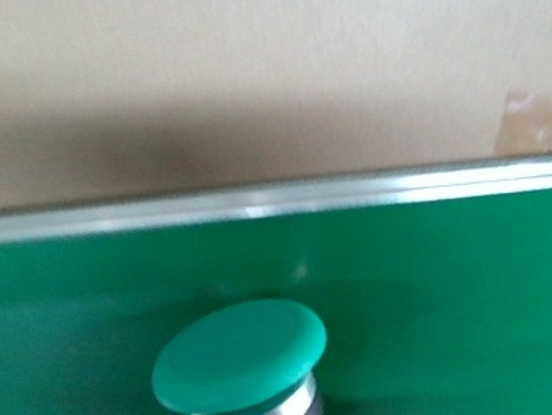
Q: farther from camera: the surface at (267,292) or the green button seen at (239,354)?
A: The surface at (267,292), it's more distant.
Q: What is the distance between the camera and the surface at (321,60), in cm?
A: Estimated at 20.8 cm.
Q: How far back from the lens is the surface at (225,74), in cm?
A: Somewhere near 21.1 cm.
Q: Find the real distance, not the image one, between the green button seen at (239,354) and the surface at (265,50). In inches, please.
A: I'd say 4.5 in.
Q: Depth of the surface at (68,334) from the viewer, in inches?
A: Roughly 6.5 in.
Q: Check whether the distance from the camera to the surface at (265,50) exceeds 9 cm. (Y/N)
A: Y.
